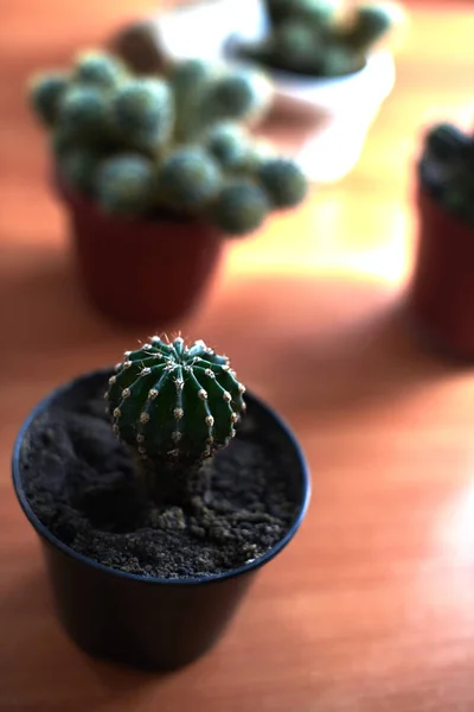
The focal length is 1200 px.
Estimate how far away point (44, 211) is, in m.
0.57
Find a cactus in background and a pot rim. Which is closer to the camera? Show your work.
Cactus in background: pixel (165, 142), depth ~ 48.4 cm
Pot rim: pixel (138, 577), depth ~ 34.9 cm
Depths: 34.9 < 48.4
Closer to the camera: pot rim
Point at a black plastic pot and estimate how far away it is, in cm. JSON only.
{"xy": [141, 599], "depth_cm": 35.9}
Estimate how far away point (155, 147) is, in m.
0.47
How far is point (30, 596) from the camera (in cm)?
41.1
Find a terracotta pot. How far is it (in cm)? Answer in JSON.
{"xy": [141, 261], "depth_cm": 48.4}
